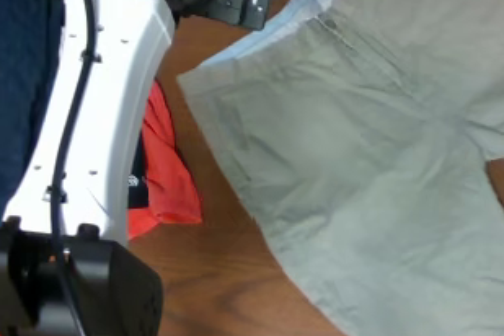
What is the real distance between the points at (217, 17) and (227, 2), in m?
0.02
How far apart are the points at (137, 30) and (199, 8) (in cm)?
21.3
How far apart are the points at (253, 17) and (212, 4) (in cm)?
4.1
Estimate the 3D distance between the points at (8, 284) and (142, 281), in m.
0.08
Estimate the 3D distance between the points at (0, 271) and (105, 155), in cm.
9.1
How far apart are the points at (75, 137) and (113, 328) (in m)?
0.12
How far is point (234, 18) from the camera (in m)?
0.70
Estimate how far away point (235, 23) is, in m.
0.71
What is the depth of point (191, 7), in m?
0.70
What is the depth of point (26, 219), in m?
0.45
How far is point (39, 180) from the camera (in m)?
0.46
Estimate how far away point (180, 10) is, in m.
0.55
